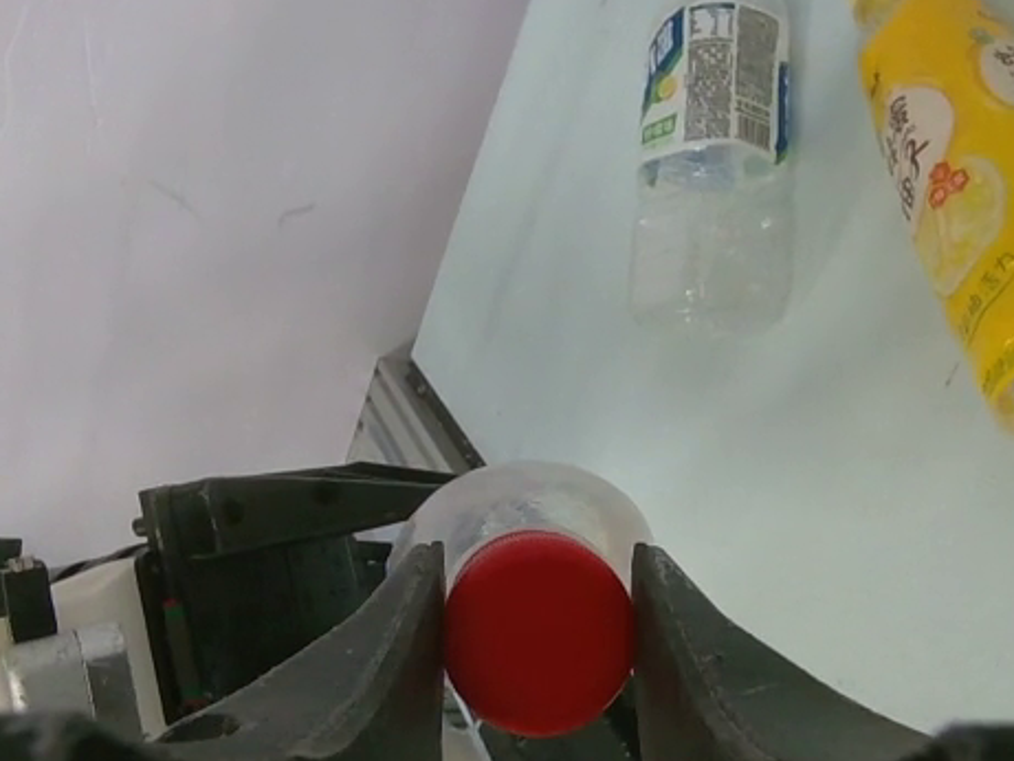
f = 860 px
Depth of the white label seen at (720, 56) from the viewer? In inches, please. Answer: Roughly 15.6 in.
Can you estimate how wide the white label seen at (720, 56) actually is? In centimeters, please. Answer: I'd put it at 6.8 cm.
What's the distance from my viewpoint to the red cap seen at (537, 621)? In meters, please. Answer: Roughly 0.128 m from the viewpoint.
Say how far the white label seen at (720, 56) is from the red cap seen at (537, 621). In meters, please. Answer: Straight line: 0.352 m.
